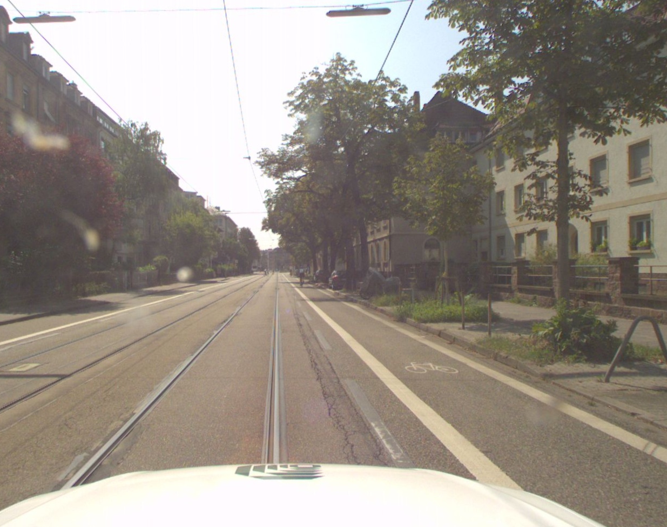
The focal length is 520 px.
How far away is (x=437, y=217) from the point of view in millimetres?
16285

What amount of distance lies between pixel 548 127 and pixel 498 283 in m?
14.3

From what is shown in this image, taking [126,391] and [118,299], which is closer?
[126,391]

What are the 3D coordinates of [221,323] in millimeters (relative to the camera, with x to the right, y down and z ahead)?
(-3364, 1737, 15061)

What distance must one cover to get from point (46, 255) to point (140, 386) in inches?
763

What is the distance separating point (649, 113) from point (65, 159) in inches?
932

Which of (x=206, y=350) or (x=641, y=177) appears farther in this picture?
(x=641, y=177)

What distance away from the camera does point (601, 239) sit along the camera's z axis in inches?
1042

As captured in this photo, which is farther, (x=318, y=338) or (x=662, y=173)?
(x=662, y=173)

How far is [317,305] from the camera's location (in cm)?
2282

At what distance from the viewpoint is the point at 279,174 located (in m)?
32.6

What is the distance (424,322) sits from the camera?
1452cm

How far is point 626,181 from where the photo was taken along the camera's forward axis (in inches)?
952

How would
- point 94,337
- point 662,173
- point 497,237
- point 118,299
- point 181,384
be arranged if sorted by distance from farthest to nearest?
point 497,237
point 118,299
point 662,173
point 94,337
point 181,384

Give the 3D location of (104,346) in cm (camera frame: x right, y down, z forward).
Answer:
(-471, 168, 1018)

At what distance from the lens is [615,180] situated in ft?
81.6

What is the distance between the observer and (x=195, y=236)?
6523 cm

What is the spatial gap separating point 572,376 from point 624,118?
530cm

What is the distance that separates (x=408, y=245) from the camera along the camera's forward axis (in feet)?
135

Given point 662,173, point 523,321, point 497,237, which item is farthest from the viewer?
point 497,237

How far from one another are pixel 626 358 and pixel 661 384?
1488 mm

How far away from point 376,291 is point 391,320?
8142mm

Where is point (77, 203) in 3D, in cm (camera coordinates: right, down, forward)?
(-1205, -274, 2318)
